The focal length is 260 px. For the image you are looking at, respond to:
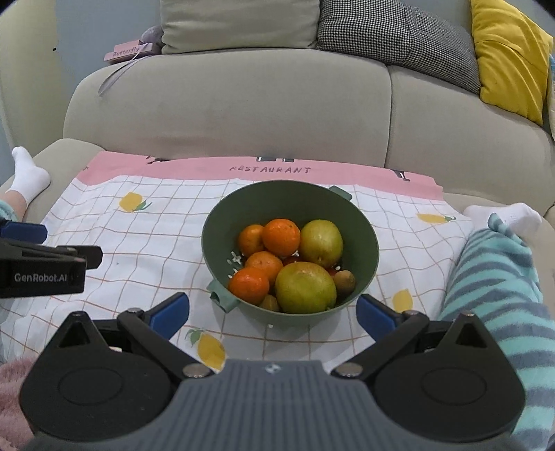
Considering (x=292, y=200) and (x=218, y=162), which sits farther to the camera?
(x=218, y=162)

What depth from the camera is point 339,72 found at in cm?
52.1

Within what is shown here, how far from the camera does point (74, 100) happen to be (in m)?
0.57

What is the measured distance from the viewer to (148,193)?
0.47 metres

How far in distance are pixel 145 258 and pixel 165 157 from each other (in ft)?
1.21

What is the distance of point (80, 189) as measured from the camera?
503mm

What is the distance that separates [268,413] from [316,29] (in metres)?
0.76

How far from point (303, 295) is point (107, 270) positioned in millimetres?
285

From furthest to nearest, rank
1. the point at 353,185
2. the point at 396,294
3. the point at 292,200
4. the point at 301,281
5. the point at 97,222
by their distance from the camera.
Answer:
1. the point at 353,185
2. the point at 97,222
3. the point at 292,200
4. the point at 396,294
5. the point at 301,281

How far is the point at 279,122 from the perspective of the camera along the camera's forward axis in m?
0.56

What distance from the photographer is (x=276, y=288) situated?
279 mm

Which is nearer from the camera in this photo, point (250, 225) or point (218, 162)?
point (250, 225)

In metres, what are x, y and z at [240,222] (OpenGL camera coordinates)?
(-0.045, 0.014, -0.344)

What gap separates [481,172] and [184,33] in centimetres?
89.4

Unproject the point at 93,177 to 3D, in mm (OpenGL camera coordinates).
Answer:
(-461, 140, -535)

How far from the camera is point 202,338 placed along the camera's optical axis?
0.26 metres

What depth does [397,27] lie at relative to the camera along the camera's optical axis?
0.45m

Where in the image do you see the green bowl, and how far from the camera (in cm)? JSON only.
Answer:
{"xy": [364, 222], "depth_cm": 30.7}
